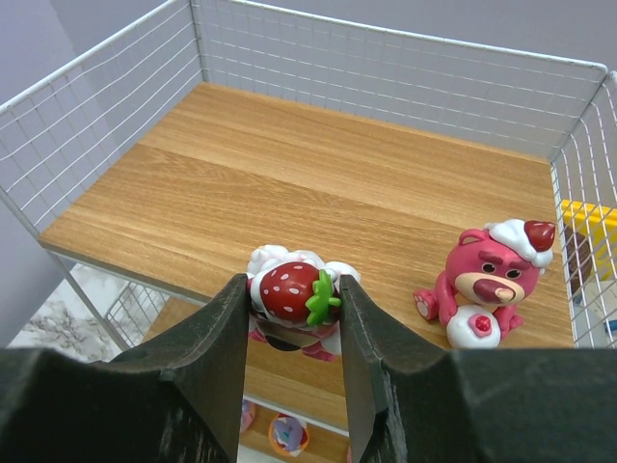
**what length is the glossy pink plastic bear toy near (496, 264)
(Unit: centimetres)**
Roughly 6.0 cm.

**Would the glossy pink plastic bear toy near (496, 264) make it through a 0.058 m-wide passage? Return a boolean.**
True

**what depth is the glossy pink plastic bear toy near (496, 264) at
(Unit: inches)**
Roughly 5.9 in.

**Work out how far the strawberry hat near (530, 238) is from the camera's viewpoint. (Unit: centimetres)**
Roughly 14.7 cm.

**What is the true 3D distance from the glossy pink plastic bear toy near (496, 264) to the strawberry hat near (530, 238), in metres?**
Roughly 0.016 m.

